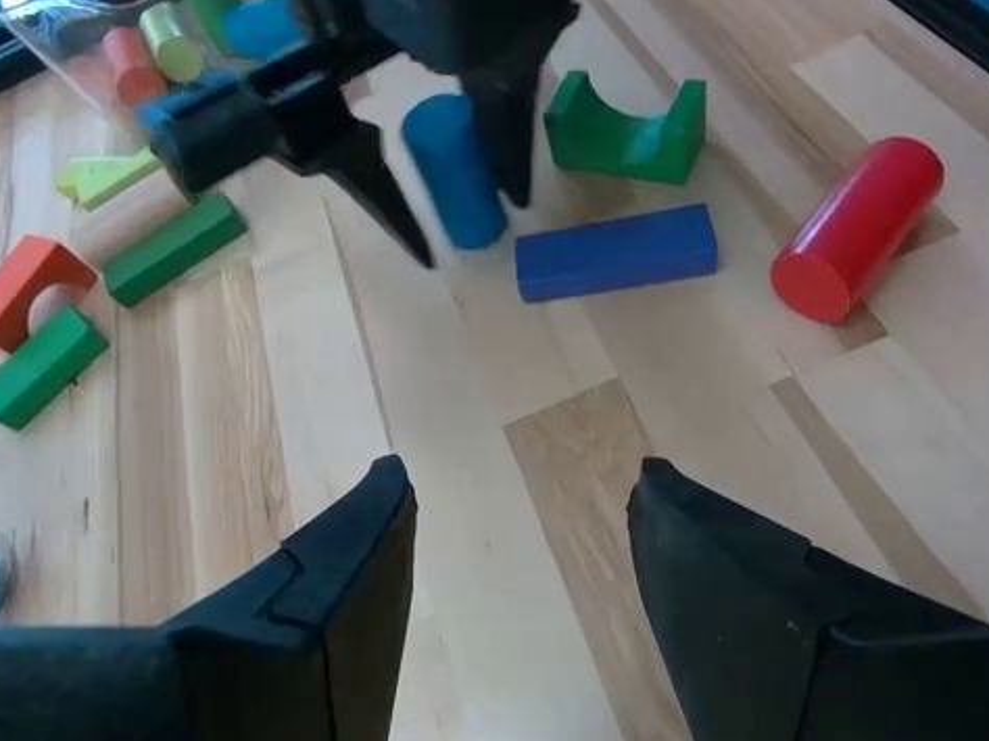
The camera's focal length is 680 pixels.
### Quick check: width of the red cylinder near (858, 199)?
Approximately 2.8 centimeters

### The red cylinder near (858, 199) — real length?
Approximately 6.8 centimeters

### Farther one, the red cylinder near (858, 199) or the blue bar near (612, 249)?
The blue bar

### How far is the green arch near (622, 124) from where the picture was taken?
Approximately 29.3 centimeters

